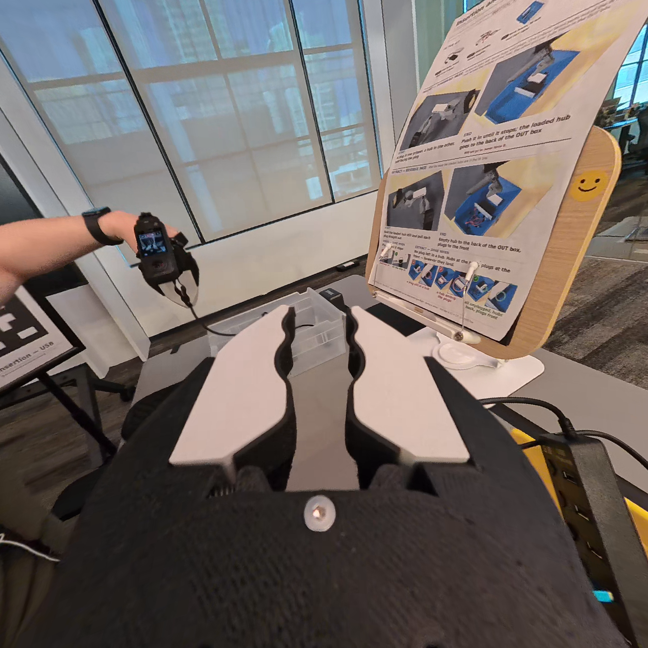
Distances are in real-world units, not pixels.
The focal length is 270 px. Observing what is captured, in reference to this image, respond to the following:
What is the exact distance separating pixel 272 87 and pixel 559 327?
3118 millimetres

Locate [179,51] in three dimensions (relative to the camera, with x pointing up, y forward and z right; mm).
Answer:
(2265, 2257, -1198)

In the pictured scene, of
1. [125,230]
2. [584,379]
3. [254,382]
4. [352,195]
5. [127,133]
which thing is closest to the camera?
[254,382]

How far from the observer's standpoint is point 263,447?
0.068 meters

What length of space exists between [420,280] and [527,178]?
6.82 inches

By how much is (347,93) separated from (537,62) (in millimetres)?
3407

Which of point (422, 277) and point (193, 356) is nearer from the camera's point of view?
point (422, 277)

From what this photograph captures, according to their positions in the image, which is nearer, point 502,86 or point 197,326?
point 502,86

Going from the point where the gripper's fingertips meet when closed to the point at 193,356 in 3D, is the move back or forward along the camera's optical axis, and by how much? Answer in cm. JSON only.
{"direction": "forward", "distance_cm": 62.7}

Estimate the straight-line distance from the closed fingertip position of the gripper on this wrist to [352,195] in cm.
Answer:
353.3

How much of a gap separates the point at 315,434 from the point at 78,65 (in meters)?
3.246

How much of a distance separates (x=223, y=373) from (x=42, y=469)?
92.29 inches

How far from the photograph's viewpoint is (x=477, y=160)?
328 mm

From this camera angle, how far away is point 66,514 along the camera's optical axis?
1.824 ft

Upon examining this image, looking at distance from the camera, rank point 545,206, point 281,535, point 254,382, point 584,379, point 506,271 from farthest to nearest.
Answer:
point 584,379, point 506,271, point 545,206, point 254,382, point 281,535

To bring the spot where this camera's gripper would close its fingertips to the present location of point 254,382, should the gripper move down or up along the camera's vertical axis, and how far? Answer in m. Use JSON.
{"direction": "down", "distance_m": 0.025}

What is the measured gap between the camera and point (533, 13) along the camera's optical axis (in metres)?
0.306

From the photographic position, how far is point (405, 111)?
2.926 metres

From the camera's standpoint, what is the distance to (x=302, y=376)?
0.577 m

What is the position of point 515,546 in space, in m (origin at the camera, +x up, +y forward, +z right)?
(-0.040, 0.049, 0.034)

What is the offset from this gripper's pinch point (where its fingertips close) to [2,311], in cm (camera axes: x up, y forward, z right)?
(2.7, 59.9, -87.8)

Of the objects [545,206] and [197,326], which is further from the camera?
[197,326]

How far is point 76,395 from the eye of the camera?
7.222 feet

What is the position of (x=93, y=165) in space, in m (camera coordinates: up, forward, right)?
(1.324, 2.277, -1.932)

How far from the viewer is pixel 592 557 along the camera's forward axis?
0.184m

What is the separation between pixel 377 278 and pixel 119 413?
7.026 ft

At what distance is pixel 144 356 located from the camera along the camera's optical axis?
247.4cm
